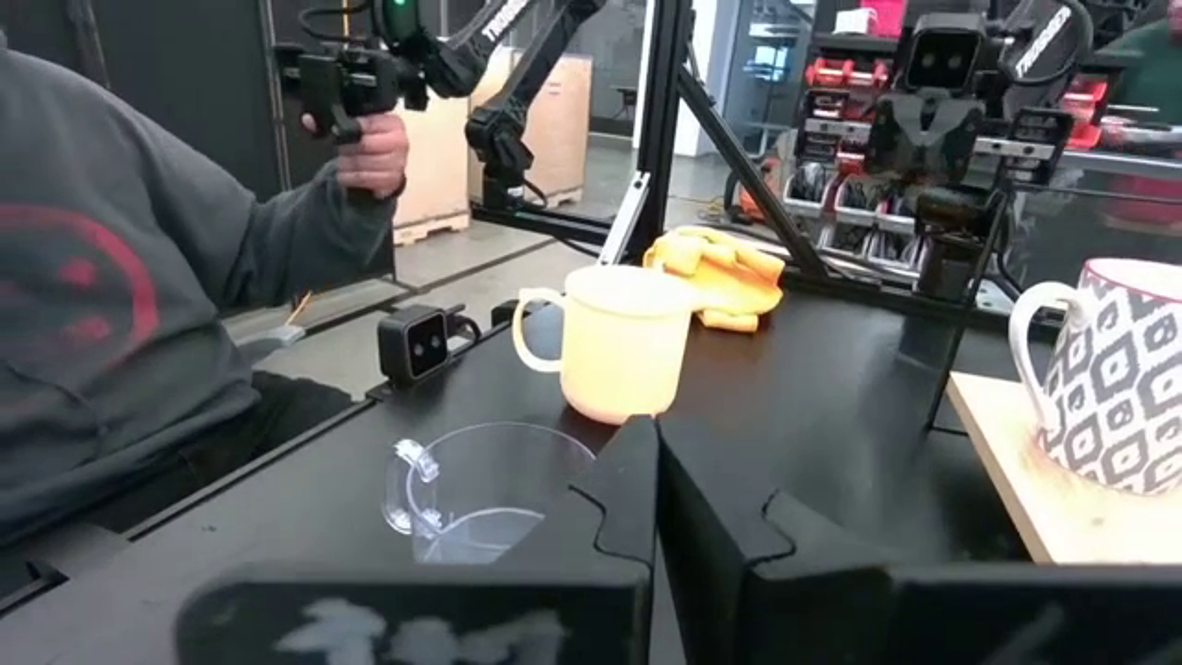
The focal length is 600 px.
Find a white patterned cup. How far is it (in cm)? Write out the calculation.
Location: (1105, 399)
Edge pixels: (1095, 259), (1095, 479)
Size in the image = 479 − 259 = 220 px
True size ≈ 11.6 cm
Depth = focal length × true size / size in the image = 600 × 11.6 / 220 = 31.6 cm
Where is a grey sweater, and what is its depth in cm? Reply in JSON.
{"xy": [144, 246], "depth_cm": 61.8}
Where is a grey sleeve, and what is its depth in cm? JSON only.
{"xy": [289, 246], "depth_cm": 71.3}
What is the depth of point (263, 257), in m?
0.739
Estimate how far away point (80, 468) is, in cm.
57.8
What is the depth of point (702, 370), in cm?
50.2
